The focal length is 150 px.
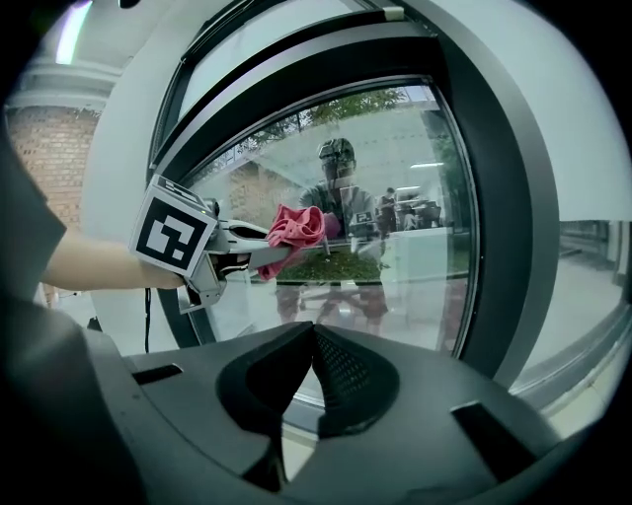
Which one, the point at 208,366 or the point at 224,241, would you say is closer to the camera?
the point at 208,366

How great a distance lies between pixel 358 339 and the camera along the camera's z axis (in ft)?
0.244

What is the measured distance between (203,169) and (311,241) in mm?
451

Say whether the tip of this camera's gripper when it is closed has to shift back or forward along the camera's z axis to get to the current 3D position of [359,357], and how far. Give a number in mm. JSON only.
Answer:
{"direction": "back", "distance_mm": 49}

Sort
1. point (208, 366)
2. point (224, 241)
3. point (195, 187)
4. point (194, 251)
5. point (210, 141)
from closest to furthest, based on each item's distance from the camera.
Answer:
1. point (208, 366)
2. point (194, 251)
3. point (224, 241)
4. point (210, 141)
5. point (195, 187)

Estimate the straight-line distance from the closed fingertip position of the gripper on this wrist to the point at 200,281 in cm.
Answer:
11.1

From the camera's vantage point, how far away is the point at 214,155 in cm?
32.0

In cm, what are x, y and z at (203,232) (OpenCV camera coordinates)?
(-9.3, -1.5, 10.9)

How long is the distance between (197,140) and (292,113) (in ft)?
0.750

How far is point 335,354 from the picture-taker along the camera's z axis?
0.075 m

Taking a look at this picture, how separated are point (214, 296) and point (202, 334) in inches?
25.43

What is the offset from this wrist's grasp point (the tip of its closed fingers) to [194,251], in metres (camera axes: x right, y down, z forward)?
(-0.097, -0.052, 0.003)

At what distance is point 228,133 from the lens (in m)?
0.258

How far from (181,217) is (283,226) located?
119mm

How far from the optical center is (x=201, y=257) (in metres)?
0.119

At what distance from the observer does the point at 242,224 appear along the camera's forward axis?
0.212m

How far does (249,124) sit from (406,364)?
1.363ft

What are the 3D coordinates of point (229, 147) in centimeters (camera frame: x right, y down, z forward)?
(-21.6, -26.2, 30.7)

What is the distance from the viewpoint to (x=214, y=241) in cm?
13.8

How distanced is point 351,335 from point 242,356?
0.061m

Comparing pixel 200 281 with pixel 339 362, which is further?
pixel 200 281

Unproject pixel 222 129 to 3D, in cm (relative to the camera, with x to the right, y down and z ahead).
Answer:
(-19.8, -26.2, 24.1)

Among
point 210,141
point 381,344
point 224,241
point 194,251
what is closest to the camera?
point 381,344

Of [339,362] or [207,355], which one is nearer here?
[207,355]

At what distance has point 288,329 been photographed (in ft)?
0.291

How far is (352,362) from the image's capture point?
6.1 centimetres

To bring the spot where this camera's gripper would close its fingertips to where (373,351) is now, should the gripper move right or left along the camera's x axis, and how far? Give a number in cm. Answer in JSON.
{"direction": "right", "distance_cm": 3.6}
